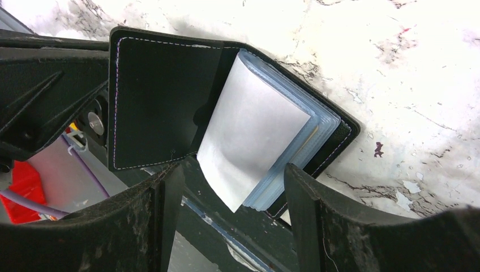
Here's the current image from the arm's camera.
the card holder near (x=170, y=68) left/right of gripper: left
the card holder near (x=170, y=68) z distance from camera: 5 in
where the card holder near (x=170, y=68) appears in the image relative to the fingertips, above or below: above
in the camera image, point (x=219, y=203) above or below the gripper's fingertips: below
